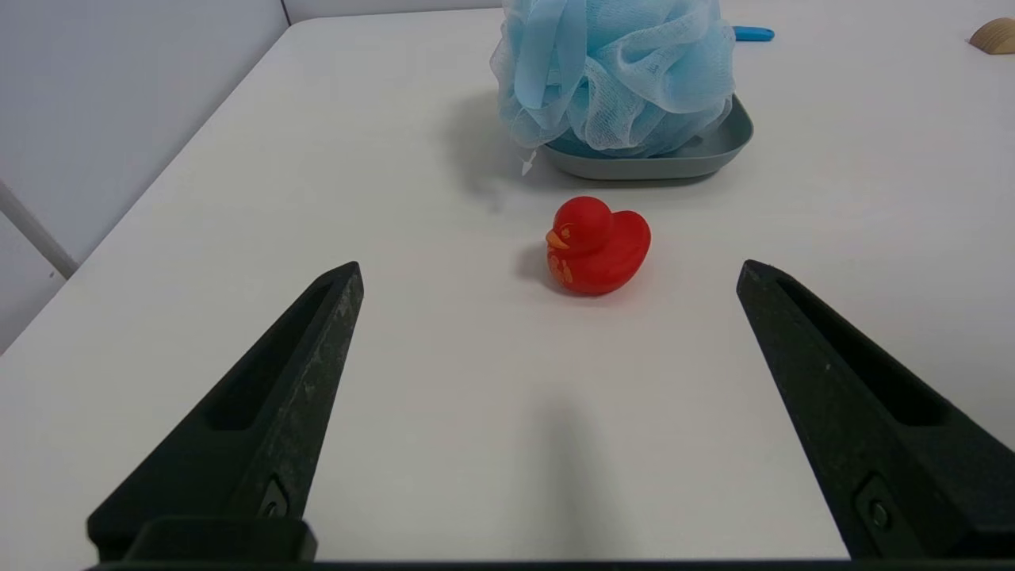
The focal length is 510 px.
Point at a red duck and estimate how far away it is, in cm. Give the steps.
Position in the image: (597, 239)
Edge pixels: (549, 232), (640, 264)
Apparent size = sqrt((640 - 549)^2 + (264 - 232)^2) = 96 px
Actual size: about 4.4 cm
Distance from the camera = focal length * actual size / apparent size = 510 * 4.4 / 96 = 23.4 cm
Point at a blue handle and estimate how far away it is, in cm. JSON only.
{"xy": [748, 34], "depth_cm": 45.0}
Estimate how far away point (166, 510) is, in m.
0.062
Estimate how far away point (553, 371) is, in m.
0.213
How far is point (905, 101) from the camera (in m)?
0.362
